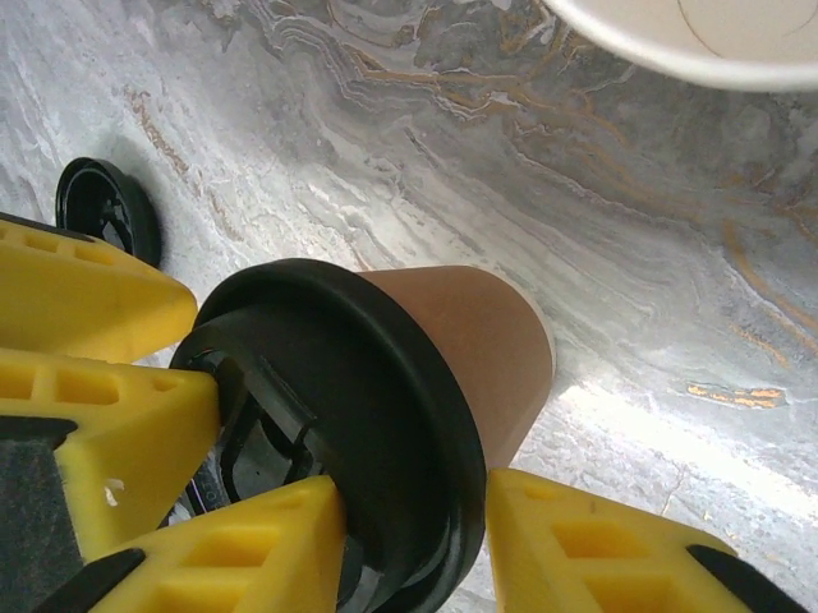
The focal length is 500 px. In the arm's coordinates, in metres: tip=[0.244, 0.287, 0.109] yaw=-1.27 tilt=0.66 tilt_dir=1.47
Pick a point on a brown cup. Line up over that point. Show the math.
Brown cup: at (483, 326)
Where the gripper would land: (416, 495)
Offset right in the picture ~ -0.009 m, ignoring height (the point only appears right of the landing spot because of the viewpoint)
Offset up in the picture ~ 0.023 m
Picture right, in the arm's axes = (cos(yaw), sin(yaw)) = (cos(-1.27), sin(-1.27)) = (0.296, -0.955)
Picture up, in the arm's axes = (-sin(yaw), cos(yaw)) = (0.955, 0.296)
Move = offset right * picture right + offset up * picture up = -0.009 * (0.296, -0.955) + 0.023 * (0.955, 0.296) = (0.019, 0.015) m
New position = tip + move = (0.244, 0.287) + (0.019, 0.015) = (0.263, 0.302) m
Distance to move = sqrt(0.019**2 + 0.015**2) = 0.024 m
Lined up already (within 0.02 m)? 0.024 >= 0.02, so no
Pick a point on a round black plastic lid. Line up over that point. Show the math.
Round black plastic lid: at (104, 204)
Where the gripper would land: (416, 495)
Offset right in the picture ~ -0.294 m
Offset up in the picture ~ 0.058 m
Picture right, in the arm's axes = (cos(yaw), sin(yaw)) = (cos(-1.27), sin(-1.27)) = (0.296, -0.955)
Picture up, in the arm's axes = (-sin(yaw), cos(yaw)) = (0.955, 0.296)
Move = offset right * picture right + offset up * picture up = -0.294 * (0.296, -0.955) + 0.058 * (0.955, 0.296) = (-0.032, 0.298) m
New position = tip + move = (0.244, 0.287) + (-0.032, 0.298) = (0.212, 0.585) m
Distance to move = sqrt((-0.032)**2 + 0.298**2) = 0.300 m
Lined up already (within 0.02 m)? 0.300 >= 0.02, so no
